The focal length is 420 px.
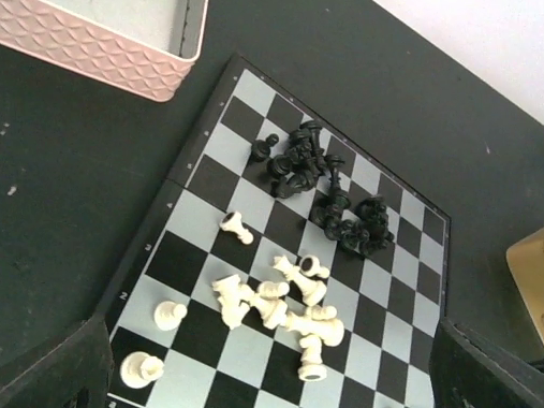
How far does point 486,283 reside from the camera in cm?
46.3

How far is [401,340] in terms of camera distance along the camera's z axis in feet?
1.111

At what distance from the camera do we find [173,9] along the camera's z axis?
1.129 ft

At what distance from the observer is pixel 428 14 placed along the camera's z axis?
23.71 inches

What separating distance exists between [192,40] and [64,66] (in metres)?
0.088

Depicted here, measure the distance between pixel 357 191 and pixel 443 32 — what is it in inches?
15.79

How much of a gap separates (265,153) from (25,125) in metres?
0.158

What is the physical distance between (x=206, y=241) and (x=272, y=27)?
244 millimetres

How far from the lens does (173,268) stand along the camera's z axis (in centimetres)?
25.4

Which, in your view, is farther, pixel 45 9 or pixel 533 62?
pixel 533 62

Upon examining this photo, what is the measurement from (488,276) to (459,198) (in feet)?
0.308

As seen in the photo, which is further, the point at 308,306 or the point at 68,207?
the point at 308,306

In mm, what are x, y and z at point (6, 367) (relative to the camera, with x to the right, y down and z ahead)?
(-44, 27, 69)

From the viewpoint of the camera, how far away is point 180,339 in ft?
0.792

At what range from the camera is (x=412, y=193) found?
41.6 centimetres

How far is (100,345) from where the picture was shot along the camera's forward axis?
89mm

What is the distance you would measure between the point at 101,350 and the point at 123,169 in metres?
0.202

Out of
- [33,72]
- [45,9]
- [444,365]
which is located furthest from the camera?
[33,72]

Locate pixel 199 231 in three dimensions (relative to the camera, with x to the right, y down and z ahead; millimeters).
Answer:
(-47, 18, 272)

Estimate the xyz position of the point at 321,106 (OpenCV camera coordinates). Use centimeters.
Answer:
(4.8, -9.4, 40.8)

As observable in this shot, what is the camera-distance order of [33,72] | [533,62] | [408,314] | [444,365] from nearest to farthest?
1. [444,365]
2. [33,72]
3. [408,314]
4. [533,62]

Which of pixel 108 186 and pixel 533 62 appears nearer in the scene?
pixel 108 186

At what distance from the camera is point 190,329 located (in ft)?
0.809
